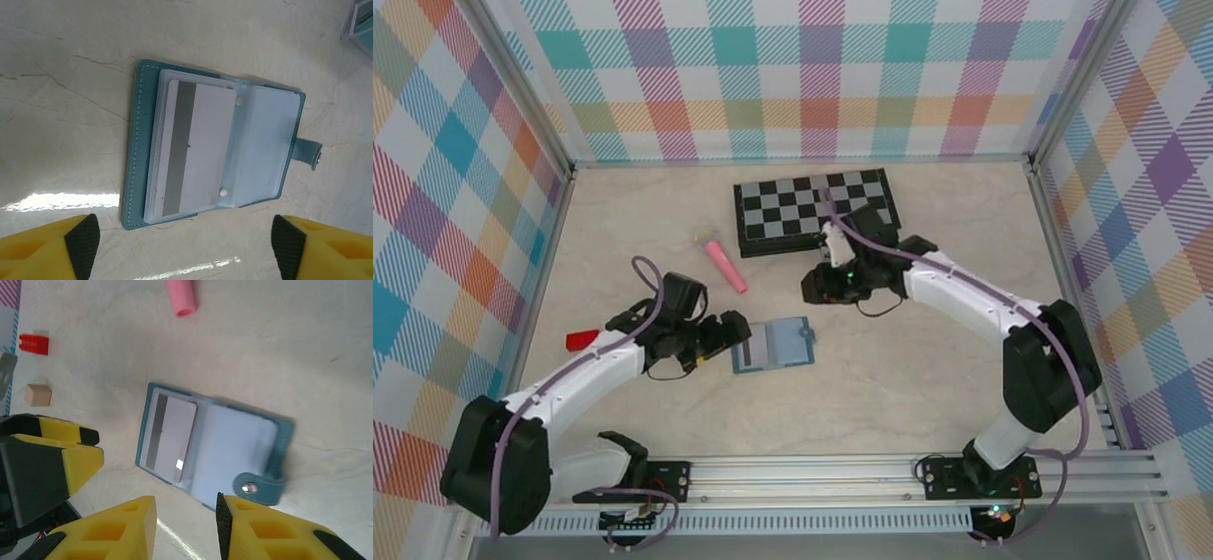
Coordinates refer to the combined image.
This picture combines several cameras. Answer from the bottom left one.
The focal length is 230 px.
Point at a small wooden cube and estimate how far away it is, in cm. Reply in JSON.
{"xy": [39, 395], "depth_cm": 39.6}
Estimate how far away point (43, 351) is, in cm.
40.3
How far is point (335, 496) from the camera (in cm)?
16.7
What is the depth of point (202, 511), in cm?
23.6
